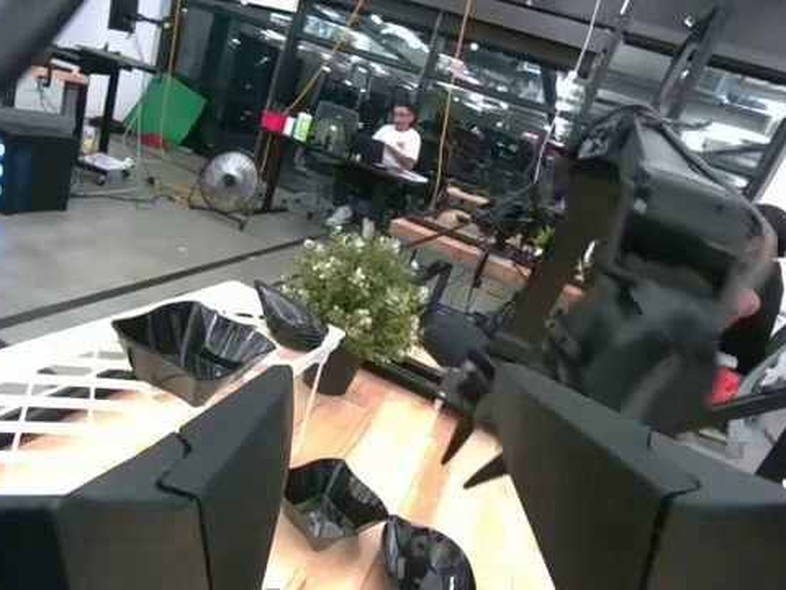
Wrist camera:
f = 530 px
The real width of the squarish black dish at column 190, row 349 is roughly 87mm.
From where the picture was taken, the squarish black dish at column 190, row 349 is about 386mm away.
